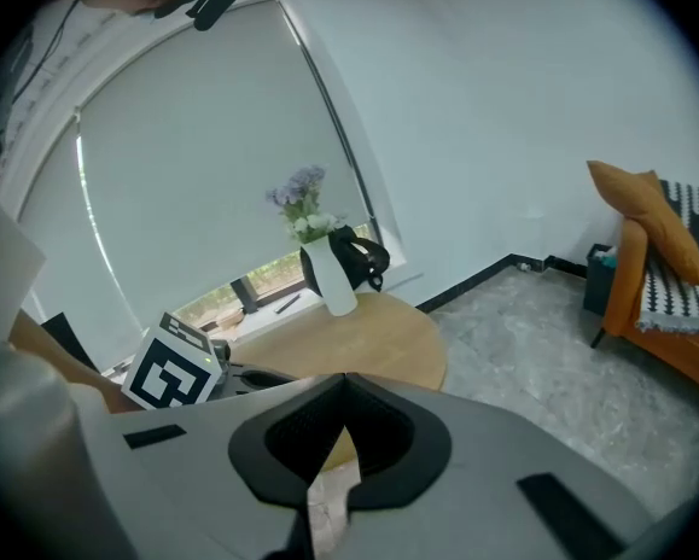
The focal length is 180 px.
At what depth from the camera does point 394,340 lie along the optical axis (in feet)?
1.23

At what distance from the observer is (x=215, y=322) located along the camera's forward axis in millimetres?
1030

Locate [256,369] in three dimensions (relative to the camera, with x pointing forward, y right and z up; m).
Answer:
(0.199, -0.115, -0.111)

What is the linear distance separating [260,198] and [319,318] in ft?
2.42

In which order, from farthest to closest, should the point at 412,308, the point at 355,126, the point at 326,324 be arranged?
the point at 355,126 → the point at 326,324 → the point at 412,308

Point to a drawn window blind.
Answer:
[184, 176]

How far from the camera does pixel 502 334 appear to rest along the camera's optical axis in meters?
0.71

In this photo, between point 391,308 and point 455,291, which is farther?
point 455,291

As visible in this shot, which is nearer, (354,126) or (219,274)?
(354,126)

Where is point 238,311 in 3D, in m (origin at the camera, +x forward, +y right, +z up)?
(1.016, -0.684, -0.195)

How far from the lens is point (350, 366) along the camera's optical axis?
13.82 inches

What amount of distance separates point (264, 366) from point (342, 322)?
0.799 feet

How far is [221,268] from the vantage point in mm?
912

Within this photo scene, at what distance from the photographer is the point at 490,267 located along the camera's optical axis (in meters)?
1.12

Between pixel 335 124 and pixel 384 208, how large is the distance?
1.879ft

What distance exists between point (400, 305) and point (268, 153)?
993 mm

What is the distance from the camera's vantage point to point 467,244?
1.01 m

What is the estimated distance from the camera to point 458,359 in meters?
0.72
